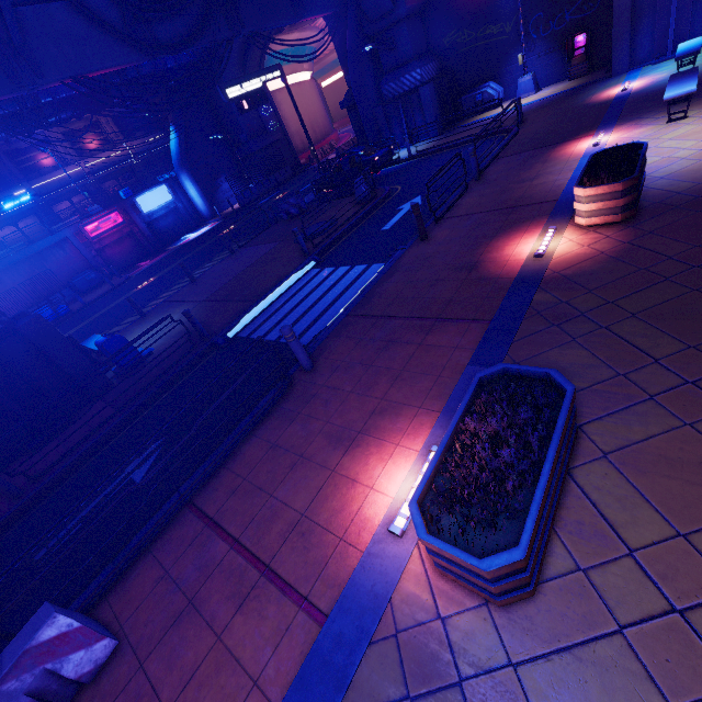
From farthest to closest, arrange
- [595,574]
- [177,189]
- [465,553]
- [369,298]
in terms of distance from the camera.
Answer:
[177,189] > [369,298] > [595,574] > [465,553]

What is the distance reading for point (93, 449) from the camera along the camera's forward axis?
8.51 meters

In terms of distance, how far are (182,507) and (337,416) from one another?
286 cm

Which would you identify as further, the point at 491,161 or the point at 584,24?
the point at 584,24

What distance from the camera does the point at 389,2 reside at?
19.4m

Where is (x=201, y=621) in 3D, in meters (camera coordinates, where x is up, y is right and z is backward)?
(-3.14, -1.74, -4.08)

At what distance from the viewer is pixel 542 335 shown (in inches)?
215

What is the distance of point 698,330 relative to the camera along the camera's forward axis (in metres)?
4.47

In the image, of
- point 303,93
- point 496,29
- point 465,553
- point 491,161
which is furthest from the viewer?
point 303,93

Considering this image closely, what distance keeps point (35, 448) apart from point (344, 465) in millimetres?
9470

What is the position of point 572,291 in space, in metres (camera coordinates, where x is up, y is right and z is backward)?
(1.02, 3.77, -5.98)

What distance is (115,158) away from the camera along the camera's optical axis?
3484cm

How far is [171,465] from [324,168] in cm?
2446

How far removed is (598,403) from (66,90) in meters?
34.5

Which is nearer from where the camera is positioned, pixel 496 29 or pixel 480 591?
pixel 480 591

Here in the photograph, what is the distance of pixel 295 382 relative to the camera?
280 inches

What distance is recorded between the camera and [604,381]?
444cm

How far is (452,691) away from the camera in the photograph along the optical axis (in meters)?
2.83

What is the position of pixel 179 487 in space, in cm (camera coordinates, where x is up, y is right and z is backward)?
(-246, -309, -632)

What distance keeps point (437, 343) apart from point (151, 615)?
18.5 ft

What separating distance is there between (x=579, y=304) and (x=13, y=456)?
1374cm

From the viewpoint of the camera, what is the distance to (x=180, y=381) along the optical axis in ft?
31.8

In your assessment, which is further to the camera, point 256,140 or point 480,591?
point 256,140
